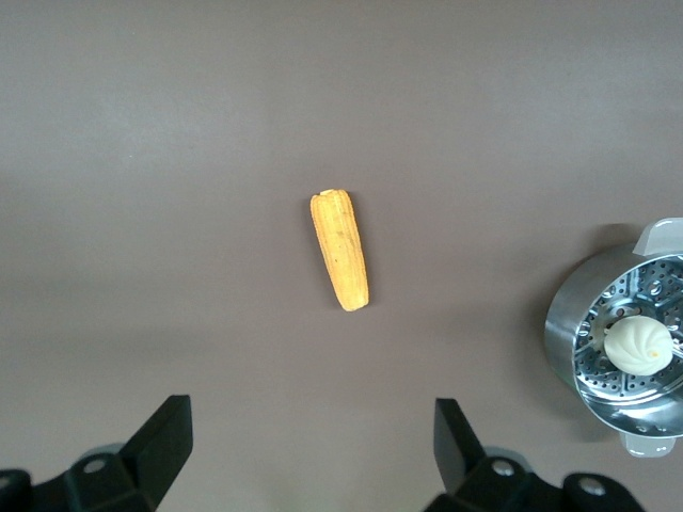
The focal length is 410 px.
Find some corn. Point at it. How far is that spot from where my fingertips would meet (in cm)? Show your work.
Where the fingertips would meet: pixel (317, 408), depth ≈ 16.4 cm
Corn: pixel (331, 207), depth ≈ 49.8 cm
Forward = object depth − fingertip depth = 49.8 − 16.4 = 33.4 cm
Right of the fingertips ≈ -0.5 cm
Down from the fingertips ≈ -12.0 cm
Straight-line distance = √(forward² + right² + down²) = √(33.4² + (-0.5)² + (-12.0)²) = 35.5 cm
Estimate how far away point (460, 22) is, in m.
0.490
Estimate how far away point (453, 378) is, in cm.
58.8
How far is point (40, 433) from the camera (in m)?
0.617
